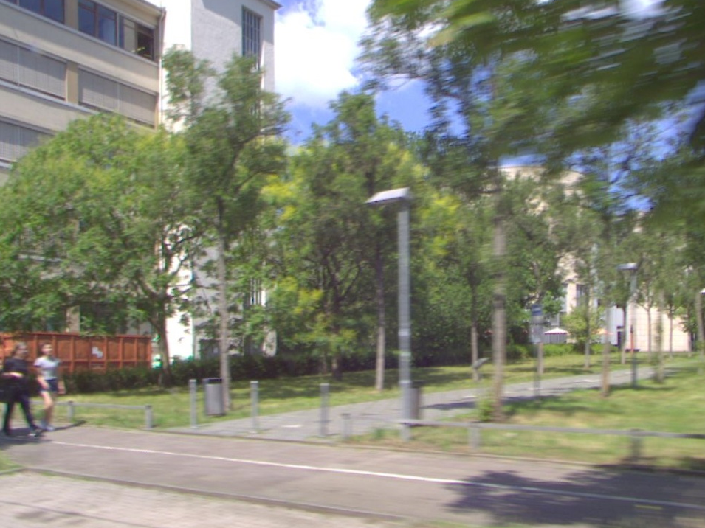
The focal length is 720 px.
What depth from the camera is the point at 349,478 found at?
8.07m

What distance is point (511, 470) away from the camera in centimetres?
835

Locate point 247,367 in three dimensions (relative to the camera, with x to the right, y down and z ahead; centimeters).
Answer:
(-419, 402, 2916)

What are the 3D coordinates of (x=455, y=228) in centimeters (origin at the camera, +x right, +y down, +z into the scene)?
(354, -113, 2491)

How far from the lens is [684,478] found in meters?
7.63

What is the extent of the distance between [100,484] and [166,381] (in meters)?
16.0

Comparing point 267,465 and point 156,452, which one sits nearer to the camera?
point 267,465

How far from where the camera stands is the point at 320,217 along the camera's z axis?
72.7 ft

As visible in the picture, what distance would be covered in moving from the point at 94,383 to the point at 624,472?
787 inches

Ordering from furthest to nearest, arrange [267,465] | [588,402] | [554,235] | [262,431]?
[554,235] → [588,402] → [262,431] → [267,465]

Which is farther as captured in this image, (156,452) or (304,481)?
(156,452)

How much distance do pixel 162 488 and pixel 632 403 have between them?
11.1m

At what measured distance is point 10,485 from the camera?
863 cm

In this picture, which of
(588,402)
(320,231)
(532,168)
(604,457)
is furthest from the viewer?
(320,231)

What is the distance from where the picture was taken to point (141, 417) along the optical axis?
1441cm

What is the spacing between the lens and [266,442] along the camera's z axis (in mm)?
11146

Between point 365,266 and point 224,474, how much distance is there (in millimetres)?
16378

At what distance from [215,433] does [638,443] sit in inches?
286

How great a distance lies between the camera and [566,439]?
32.0 feet

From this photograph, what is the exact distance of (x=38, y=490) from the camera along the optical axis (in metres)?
8.31

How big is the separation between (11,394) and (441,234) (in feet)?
51.6

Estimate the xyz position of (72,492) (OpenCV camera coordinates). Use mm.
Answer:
(-3111, 2454, 8072)

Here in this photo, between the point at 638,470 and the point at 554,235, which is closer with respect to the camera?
the point at 638,470
